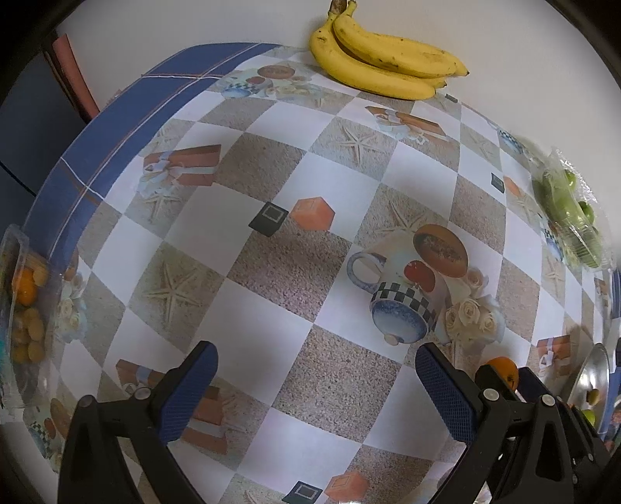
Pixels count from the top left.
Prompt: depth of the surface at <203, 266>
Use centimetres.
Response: approx. 15.7 cm

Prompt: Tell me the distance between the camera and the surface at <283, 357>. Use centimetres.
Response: approx. 14.4 cm

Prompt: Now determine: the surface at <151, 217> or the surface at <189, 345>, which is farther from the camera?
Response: the surface at <151, 217>

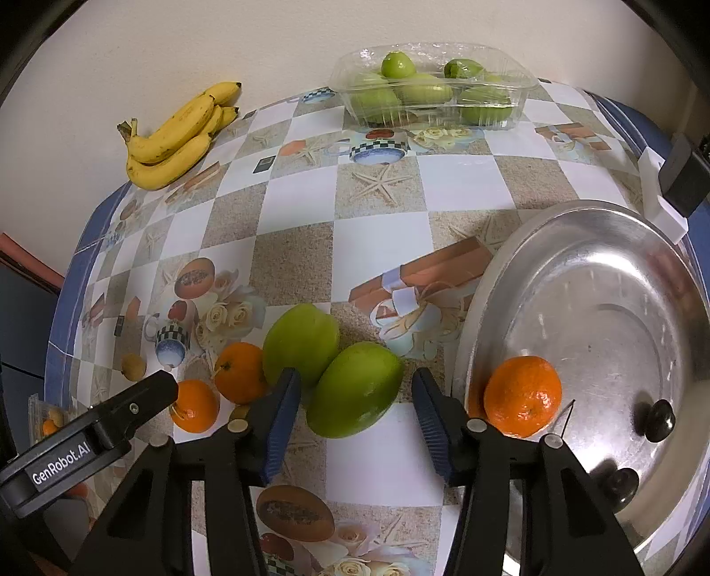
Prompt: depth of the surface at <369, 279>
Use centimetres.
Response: approx. 17.0 cm

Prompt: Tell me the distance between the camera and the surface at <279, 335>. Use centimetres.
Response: approx. 13.6 cm

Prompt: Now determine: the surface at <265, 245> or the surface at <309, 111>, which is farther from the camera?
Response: the surface at <309, 111>

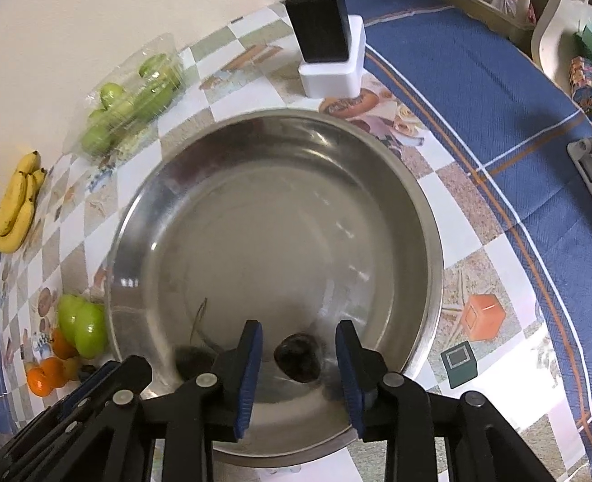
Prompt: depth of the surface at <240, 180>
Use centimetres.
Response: approx. 21.3 cm

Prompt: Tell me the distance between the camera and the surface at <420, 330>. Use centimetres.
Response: approx. 12.0 cm

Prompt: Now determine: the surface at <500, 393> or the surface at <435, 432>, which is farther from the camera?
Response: the surface at <500, 393>

